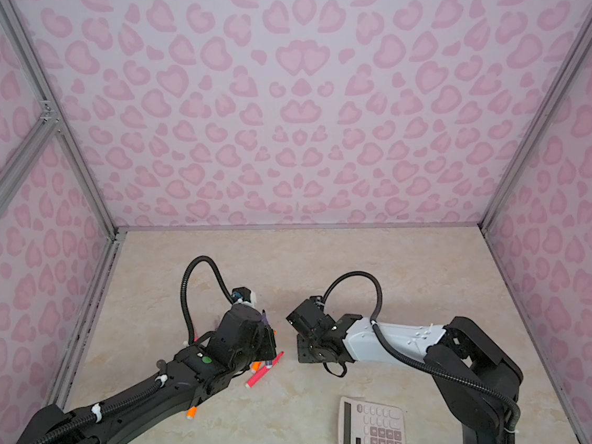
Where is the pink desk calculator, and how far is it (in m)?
(369, 431), 0.823 m
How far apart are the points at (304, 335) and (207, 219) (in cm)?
61.3
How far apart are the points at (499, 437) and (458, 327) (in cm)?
16.5
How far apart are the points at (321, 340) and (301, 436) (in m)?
0.254
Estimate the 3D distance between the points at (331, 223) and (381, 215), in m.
0.159
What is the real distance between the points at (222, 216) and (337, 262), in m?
0.388
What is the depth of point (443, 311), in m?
1.035
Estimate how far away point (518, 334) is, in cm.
100.0
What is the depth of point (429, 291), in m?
1.080
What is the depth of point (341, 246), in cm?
118.9
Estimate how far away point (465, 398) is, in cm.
50.1
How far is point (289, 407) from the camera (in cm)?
88.0
